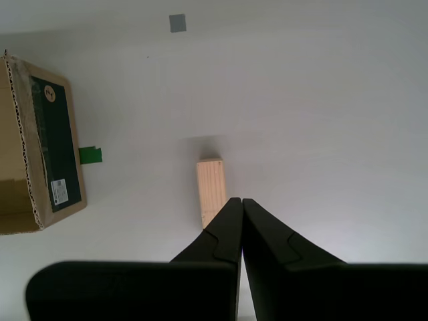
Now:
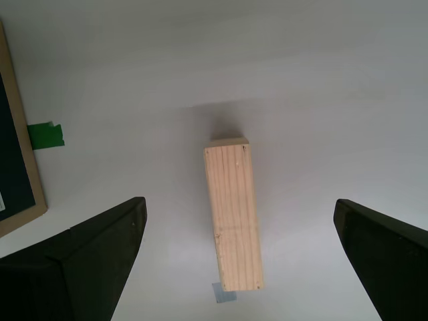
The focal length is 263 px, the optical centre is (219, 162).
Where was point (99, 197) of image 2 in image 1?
[124, 197]
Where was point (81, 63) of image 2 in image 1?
[119, 110]
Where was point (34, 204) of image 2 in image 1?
[81, 200]
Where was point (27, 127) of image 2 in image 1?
[78, 149]
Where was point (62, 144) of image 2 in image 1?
[101, 160]
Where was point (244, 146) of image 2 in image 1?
[219, 161]
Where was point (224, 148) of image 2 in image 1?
[208, 163]
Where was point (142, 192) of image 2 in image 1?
[153, 194]
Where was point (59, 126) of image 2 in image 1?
[99, 149]
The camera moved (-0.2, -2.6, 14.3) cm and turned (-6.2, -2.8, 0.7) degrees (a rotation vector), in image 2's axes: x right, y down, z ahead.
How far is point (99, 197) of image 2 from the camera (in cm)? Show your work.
Same point in image 1: (124, 197)
Lens distortion: small
Corrected for the turn = (124, 197) rotated by (6.2, 2.8, -0.7) degrees = (139, 169)
Shift in x = 139 - 99 = 40 px
Pixels from centre = 139 - 219 = -80 px
Depth = (focal length * move right - pixels from centre * move ahead) / shift = (263 * (-0.2) - (-80) * 14.3) / 40 = (-52.6 - (-1144)) / 40 = 1091.4 / 40 = 27.3 cm
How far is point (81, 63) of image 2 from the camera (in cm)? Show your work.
Same point in image 1: (119, 110)
Lens distortion: small
Corrected for the turn = (119, 110) rotated by (6.2, 2.8, -0.7) degrees = (130, 82)
Shift in x = 130 - 81 = 49 px
Pixels from centre = 130 - 219 = -89 px
Depth = (focal length * move right - pixels from centre * move ahead) / shift = (263 * (-0.2) - (-89) * 14.3) / 49 = (-52.6 - (-1272.7)) / 49 = 1220.1 / 49 = 24.9 cm
